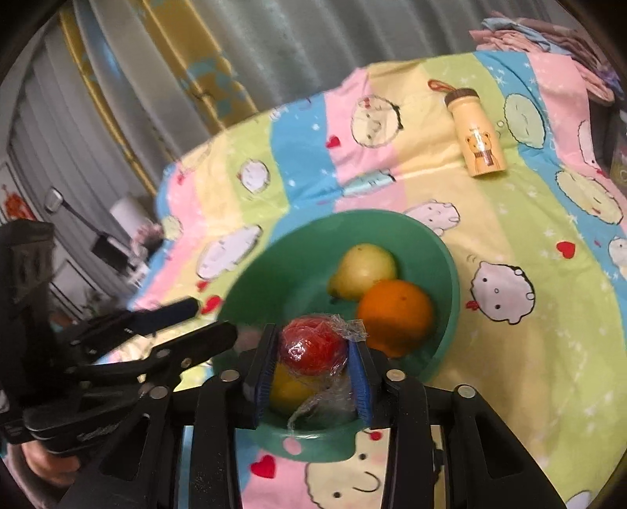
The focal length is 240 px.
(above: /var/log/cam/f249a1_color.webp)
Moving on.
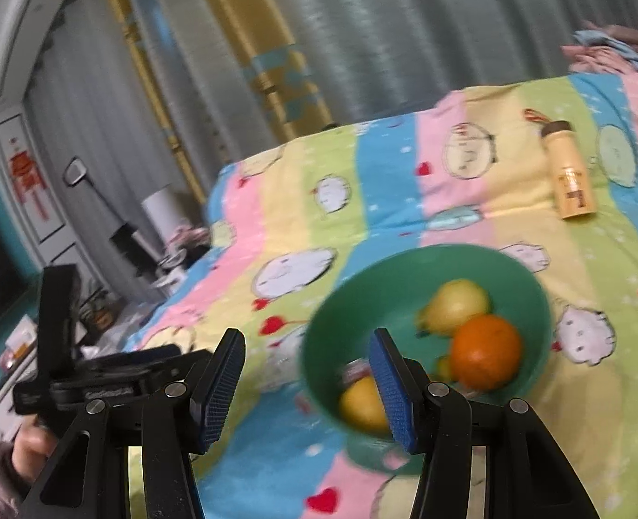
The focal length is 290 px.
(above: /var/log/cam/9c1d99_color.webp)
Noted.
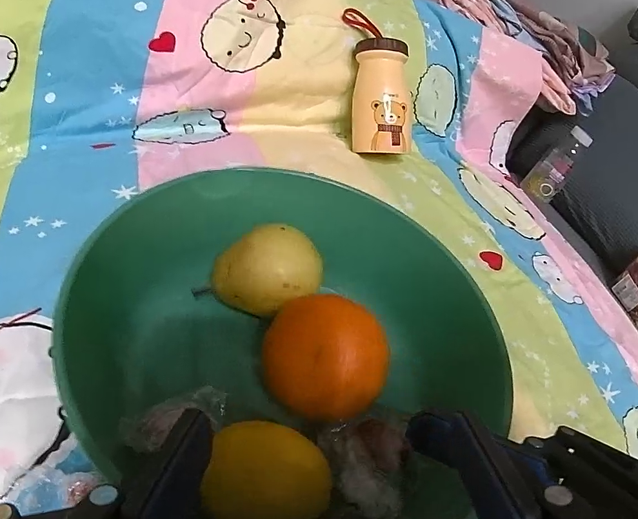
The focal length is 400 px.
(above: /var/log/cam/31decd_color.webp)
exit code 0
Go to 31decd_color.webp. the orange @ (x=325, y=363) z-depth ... 0.170 m.
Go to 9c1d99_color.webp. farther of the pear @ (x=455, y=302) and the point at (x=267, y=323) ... The point at (x=267, y=323).
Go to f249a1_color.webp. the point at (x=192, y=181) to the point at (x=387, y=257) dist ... 0.548 m.
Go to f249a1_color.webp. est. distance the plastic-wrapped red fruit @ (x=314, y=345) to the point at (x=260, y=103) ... 0.945 m.
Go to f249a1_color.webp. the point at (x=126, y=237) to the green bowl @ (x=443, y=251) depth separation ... 1.112 m.
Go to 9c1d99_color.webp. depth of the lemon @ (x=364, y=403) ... 0.192 m.
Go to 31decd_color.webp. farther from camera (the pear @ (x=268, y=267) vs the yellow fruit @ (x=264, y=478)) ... The pear.
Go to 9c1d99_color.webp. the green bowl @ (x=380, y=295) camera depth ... 0.300 m.
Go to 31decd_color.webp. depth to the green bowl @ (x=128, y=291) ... 0.192 m.
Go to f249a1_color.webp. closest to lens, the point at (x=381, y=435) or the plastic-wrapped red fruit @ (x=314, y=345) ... The plastic-wrapped red fruit @ (x=314, y=345).
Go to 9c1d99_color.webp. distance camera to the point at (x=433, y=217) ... 0.476 m.
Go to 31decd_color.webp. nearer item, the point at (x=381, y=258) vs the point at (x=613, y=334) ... The point at (x=381, y=258).
